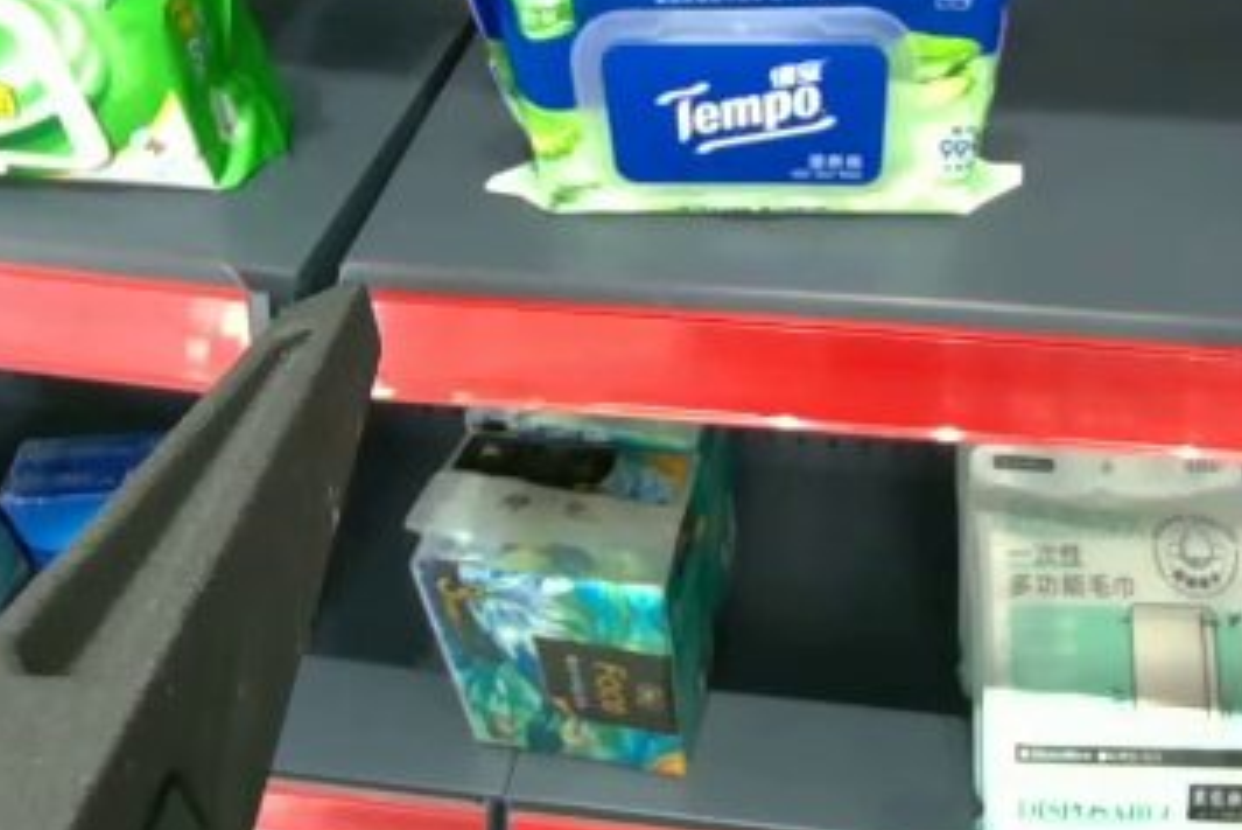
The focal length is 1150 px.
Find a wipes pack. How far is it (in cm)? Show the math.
Position in the image: (736, 68)
Opposite edges: (492, 62), (999, 59)
Span in pixels = √((999 - 492)² + (62 - 59)²) = 507 px
Physical span ≈ 17.2 cm
Depth = focal length · physical span / span in pixels = 1150 · 17.2 / 507 = 39.0 cm
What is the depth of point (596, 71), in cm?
38.7
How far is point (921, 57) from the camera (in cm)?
37.9
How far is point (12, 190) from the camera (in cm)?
44.0
